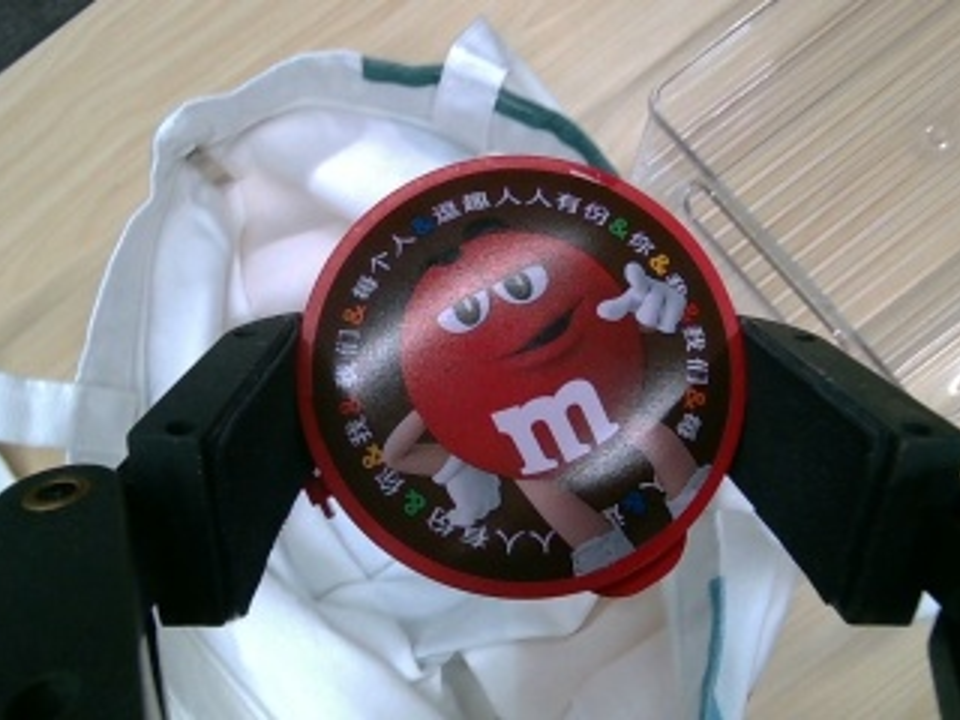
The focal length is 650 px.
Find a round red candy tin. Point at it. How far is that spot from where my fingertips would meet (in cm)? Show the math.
Where the fingertips would meet: at (532, 372), depth ≈ 11.2 cm
Round red candy tin: at (520, 364), depth ≈ 9.1 cm
Ahead = object depth - fingertip depth = 9.1 - 11.2 = -2.1 cm
Right of the fingertips ≈ -0.3 cm
Down from the fingertips ≈ -0.1 cm
Straight-line distance = sqrt(ahead^2 + right^2 + down^2) = sqrt((-2.1)^2 + (-0.3)^2 + (-0.1)^2) = 2.1 cm
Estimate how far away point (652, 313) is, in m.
0.094
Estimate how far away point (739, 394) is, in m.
0.094
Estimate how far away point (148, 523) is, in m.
0.071
